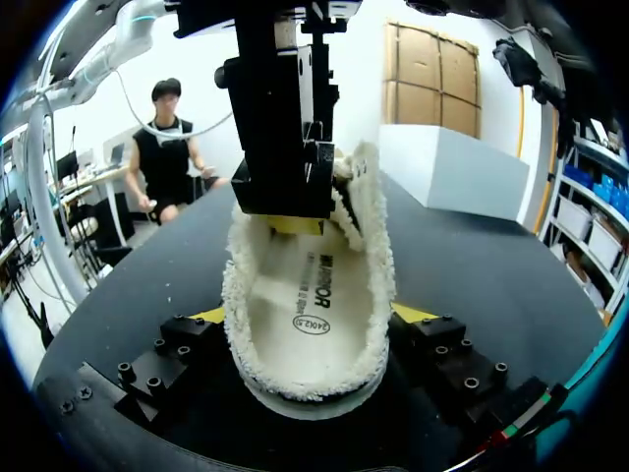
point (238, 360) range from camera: 6.2 cm
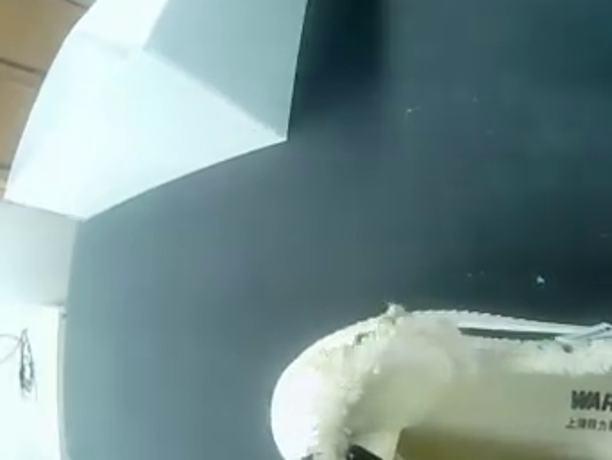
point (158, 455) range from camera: 30.1 cm
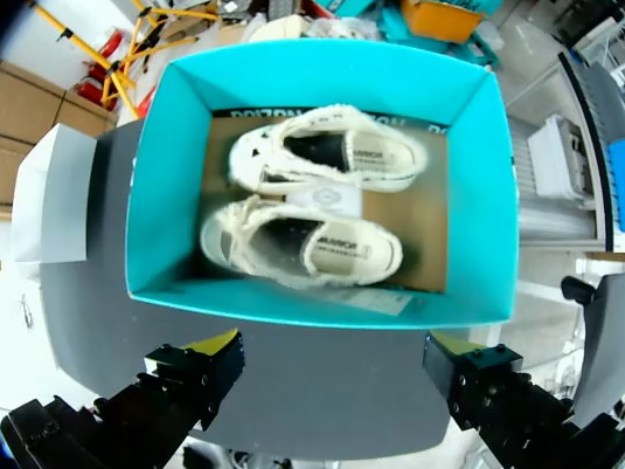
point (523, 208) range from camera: 71.3 cm
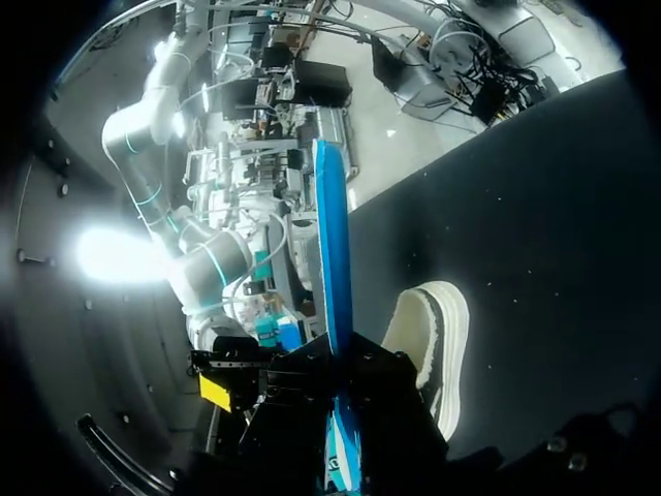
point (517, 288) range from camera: 13.7 cm
